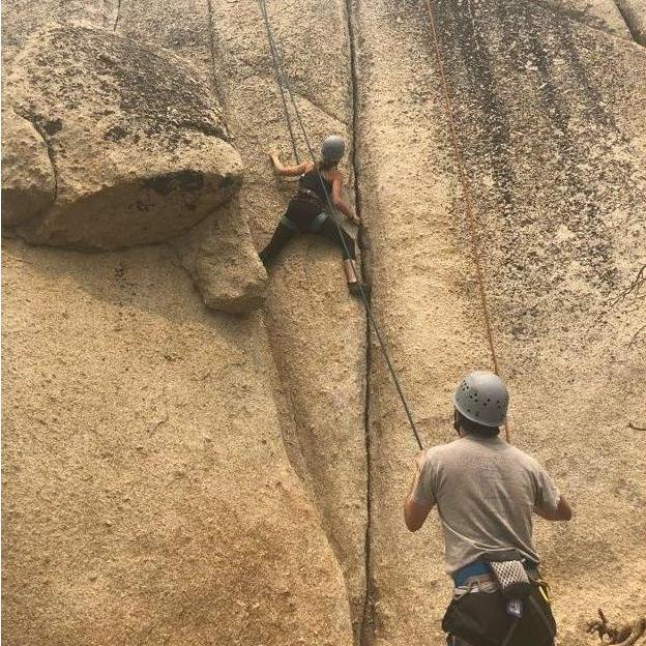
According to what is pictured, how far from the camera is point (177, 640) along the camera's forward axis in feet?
16.9

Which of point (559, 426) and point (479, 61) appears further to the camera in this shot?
point (479, 61)

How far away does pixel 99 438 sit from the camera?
18.2 ft

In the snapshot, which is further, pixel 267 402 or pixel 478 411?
pixel 267 402

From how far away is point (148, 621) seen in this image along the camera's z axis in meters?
5.09

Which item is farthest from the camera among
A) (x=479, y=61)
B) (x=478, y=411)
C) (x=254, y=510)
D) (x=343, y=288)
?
(x=479, y=61)

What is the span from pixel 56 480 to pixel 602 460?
4.31m

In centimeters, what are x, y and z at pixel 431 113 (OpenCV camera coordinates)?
(120, -233, 847)

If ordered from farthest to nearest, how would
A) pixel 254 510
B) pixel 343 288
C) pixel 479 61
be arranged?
1. pixel 479 61
2. pixel 343 288
3. pixel 254 510

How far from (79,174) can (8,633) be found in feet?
11.3

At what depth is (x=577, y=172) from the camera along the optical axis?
25.6 feet

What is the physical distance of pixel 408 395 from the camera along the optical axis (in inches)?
270

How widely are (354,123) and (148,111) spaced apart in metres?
2.80

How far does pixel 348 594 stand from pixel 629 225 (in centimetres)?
437

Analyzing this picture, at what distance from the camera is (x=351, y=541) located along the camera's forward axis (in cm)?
621

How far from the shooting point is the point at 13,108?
6223 mm

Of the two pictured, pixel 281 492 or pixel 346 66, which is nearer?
pixel 281 492

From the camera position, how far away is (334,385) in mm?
6879

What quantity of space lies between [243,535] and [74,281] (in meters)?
2.46

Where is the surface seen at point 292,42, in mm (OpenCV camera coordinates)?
(-371, -3405, 9266)

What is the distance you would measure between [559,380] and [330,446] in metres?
2.11

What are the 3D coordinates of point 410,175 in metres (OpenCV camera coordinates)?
(0.92, -1.56, 8.04)

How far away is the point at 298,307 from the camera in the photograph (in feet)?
24.0
